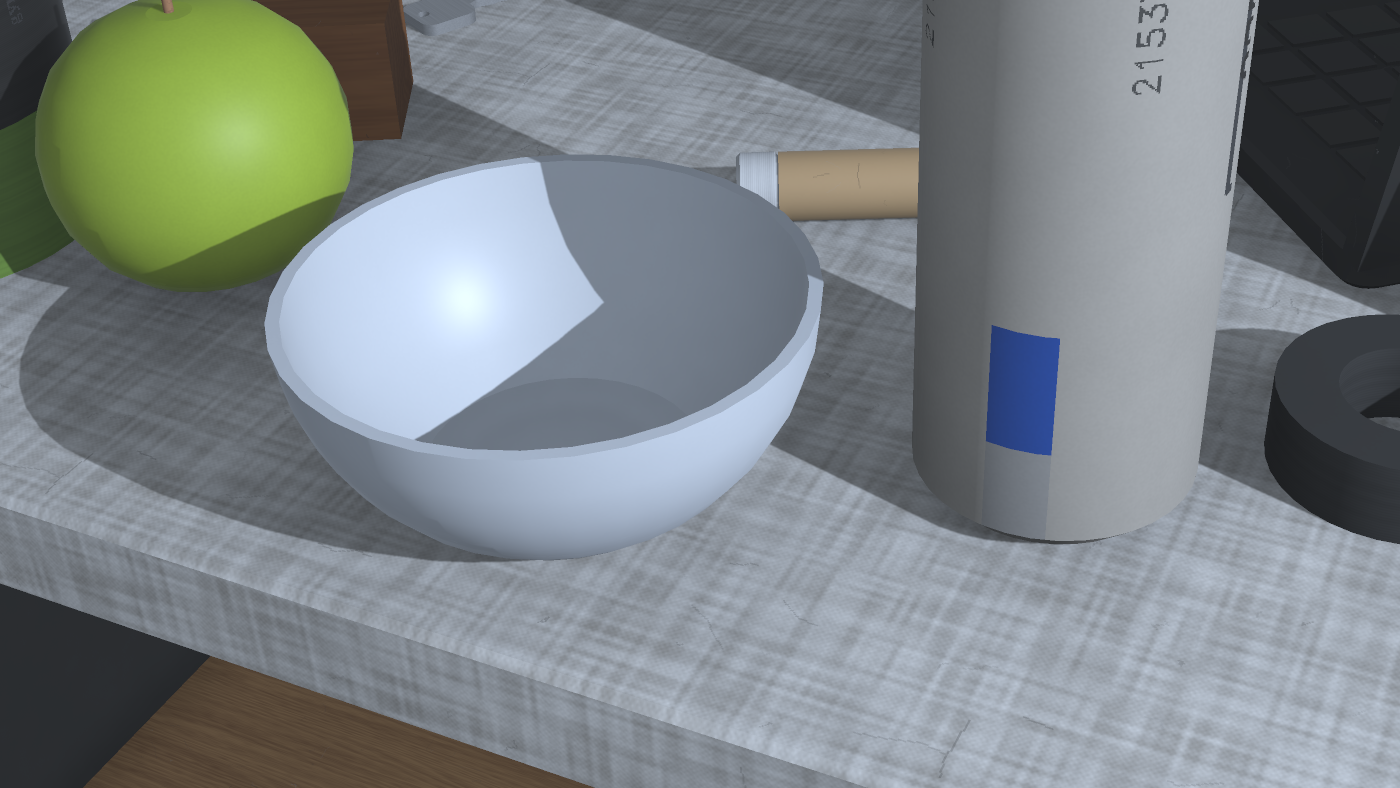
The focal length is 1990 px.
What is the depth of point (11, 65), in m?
0.51
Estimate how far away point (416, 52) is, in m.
0.63
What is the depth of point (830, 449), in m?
0.45
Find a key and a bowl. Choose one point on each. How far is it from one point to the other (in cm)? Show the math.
Key: at (442, 15), depth ≈ 63.8 cm
Bowl: at (548, 348), depth ≈ 47.1 cm
Offset in the image plane ≈ 12.0 cm
Depth offset = 63.8 - 47.1 = 16.7 cm
Distance = √(offset in the image plane² + depth offset²) = √(12.0² + 16.7²) = 20.6 cm
